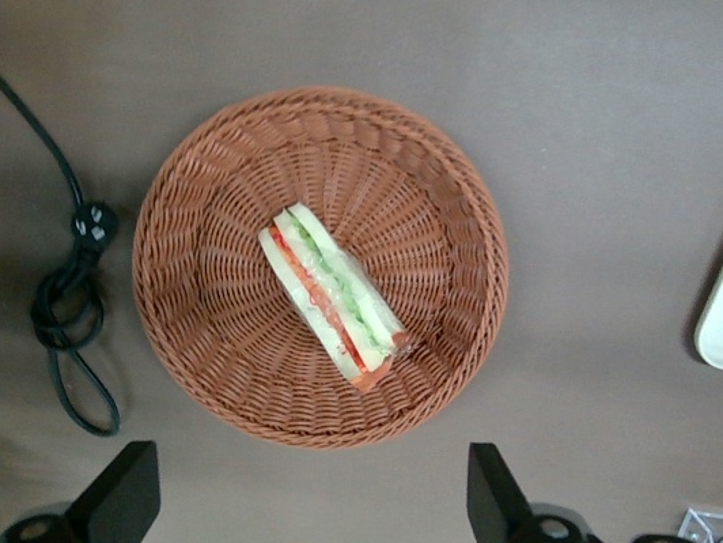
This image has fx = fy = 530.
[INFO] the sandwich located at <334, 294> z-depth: 0.373 m
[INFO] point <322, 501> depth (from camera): 0.533 m
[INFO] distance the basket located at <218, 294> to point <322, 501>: 0.243 m
